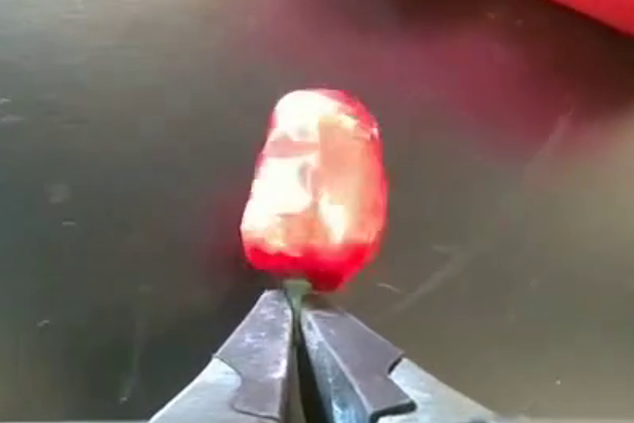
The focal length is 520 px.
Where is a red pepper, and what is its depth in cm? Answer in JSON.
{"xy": [314, 215], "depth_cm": 9.6}
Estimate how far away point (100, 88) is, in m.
0.121
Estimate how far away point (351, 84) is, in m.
0.138
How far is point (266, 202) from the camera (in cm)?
10.1
